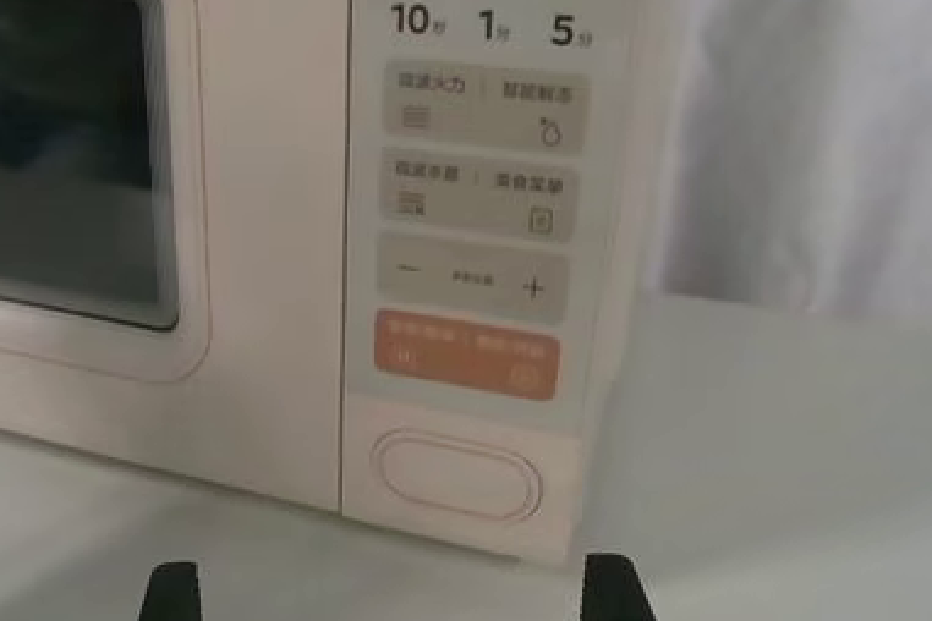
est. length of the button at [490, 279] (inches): 2.3
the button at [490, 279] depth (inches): 11.6
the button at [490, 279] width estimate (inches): 0.8
